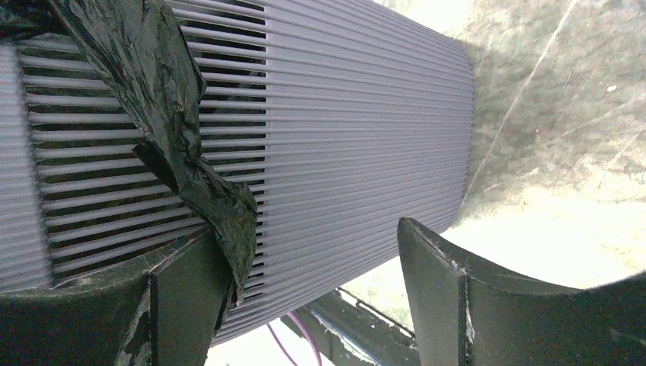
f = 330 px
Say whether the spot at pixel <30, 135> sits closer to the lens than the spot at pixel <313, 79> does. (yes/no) yes
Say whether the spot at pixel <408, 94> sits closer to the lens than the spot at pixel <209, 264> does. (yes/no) no
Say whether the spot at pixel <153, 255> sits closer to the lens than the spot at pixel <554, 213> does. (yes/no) yes
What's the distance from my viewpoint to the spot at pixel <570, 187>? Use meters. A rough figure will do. 0.23
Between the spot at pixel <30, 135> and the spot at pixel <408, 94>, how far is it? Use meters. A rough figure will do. 0.18
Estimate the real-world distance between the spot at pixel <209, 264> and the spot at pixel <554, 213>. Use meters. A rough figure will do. 0.24
